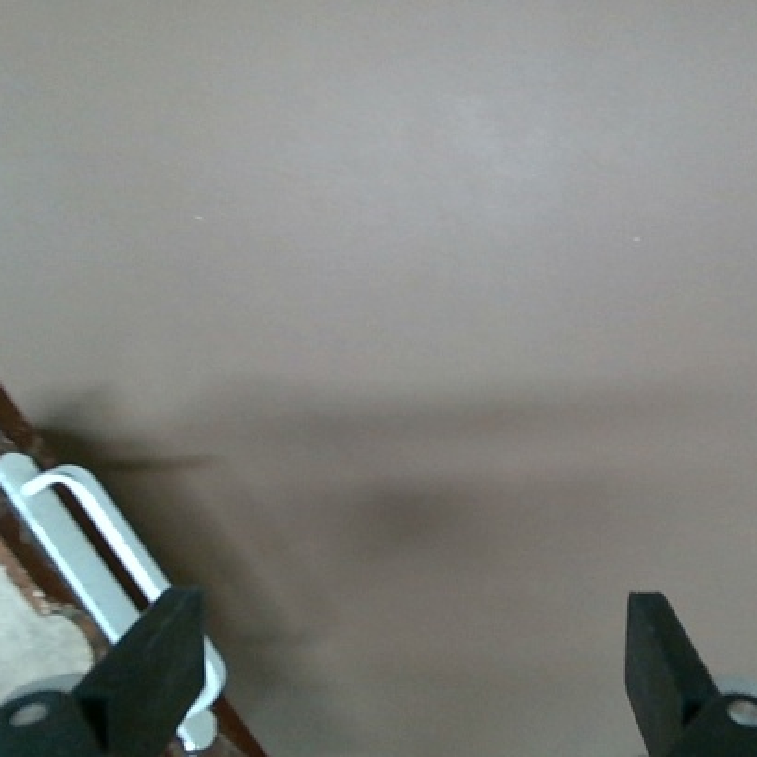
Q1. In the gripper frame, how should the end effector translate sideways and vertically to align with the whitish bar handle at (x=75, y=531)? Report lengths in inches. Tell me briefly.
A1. You'd move 8.3 inches left and 4.0 inches down.

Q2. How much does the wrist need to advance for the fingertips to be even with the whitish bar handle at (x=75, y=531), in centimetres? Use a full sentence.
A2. Only counting the approach direction, the whitish bar handle at (x=75, y=531) is forward of the fingertip plane by 23.8 centimetres.

